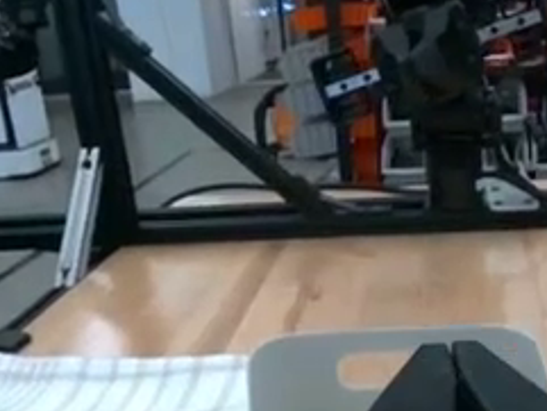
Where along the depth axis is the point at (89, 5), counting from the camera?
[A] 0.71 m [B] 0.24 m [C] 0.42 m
A
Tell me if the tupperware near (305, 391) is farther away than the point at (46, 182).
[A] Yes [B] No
B
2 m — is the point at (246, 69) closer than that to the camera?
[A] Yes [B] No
B
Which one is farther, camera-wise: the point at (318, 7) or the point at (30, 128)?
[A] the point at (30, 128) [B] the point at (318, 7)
A
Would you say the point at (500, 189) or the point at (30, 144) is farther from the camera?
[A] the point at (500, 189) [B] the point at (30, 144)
B
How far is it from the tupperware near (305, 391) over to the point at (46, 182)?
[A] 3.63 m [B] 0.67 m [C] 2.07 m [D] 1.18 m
A
